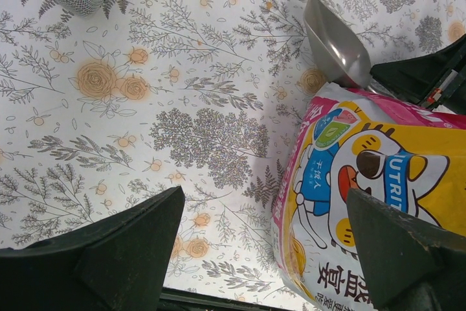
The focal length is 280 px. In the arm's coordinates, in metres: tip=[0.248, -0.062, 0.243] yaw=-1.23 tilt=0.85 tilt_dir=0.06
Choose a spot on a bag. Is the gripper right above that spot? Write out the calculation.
Bag: pixel (448, 165)
Where the gripper would land: (212, 161)
Offset right in the image ~ 0.105 m
Offset up in the image ~ 0.015 m
Image right, in the arm's axes = (cos(yaw), sin(yaw)) = (cos(-1.23), sin(-1.23)) = (0.334, -0.942)
Image up, in the arm's axes = (-sin(yaw), cos(yaw)) = (0.942, 0.334)
Move = offset right * image right + offset up * image up = 0.105 * (0.334, -0.942) + 0.015 * (0.942, 0.334) = (0.049, -0.094) m
Target = tip + move = (0.248, -0.062) + (0.049, -0.094) = (0.297, -0.156) m
Length of the move = sqrt(0.049**2 + (-0.094)**2) = 0.106 m
Lined up (within 0.02 m)? 0.106 >= 0.02, so no
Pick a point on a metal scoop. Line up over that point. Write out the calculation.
Metal scoop: pixel (340, 52)
Where the gripper would land: (212, 161)
Offset right in the image ~ 0.172 m
Offset up in the image ~ 0.151 m
Image right, in the arm's axes = (cos(yaw), sin(yaw)) = (cos(-1.23), sin(-1.23)) = (0.334, -0.942)
Image up, in the arm's axes = (-sin(yaw), cos(yaw)) = (0.942, 0.334)
Move = offset right * image right + offset up * image up = 0.172 * (0.334, -0.942) + 0.151 * (0.942, 0.334) = (0.200, -0.112) m
Target = tip + move = (0.248, -0.062) + (0.200, -0.112) = (0.448, -0.174) m
Length of the move = sqrt(0.200**2 + (-0.112)**2) = 0.229 m
Lined up already (within 0.02 m)? 0.229 >= 0.02, so no
